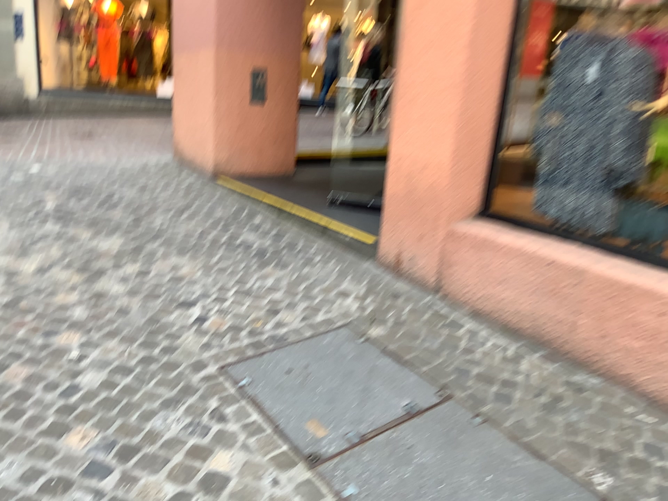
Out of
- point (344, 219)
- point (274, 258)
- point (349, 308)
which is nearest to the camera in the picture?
point (349, 308)

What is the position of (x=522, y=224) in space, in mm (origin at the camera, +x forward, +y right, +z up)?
(3100, 1083, 148)

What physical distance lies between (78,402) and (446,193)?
6.66 ft

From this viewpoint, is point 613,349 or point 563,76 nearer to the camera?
point 613,349

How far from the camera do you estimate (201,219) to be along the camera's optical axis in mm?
4055

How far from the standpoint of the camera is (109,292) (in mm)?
2949

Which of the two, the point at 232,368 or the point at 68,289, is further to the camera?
the point at 68,289

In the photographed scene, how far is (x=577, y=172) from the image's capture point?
303 cm

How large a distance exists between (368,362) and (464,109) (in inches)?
55.0

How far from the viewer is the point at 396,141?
3.22 metres

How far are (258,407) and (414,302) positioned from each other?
1.21 metres

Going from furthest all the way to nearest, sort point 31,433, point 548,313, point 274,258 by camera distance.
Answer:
point 274,258 > point 548,313 > point 31,433

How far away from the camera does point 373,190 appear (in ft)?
14.6

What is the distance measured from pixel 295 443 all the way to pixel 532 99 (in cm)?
224

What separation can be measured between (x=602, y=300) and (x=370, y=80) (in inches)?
94.0

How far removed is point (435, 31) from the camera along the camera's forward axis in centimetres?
293

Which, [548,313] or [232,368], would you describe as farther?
[548,313]

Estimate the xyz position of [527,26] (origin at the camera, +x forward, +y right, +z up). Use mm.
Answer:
(2922, 1048, 1186)

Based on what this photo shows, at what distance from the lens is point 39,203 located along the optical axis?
420cm

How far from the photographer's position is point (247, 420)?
2055 mm

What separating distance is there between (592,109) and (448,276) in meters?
1.16

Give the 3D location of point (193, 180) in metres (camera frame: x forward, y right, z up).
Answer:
(4.99, -1.22, 0.64)

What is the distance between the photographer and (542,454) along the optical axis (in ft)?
6.44
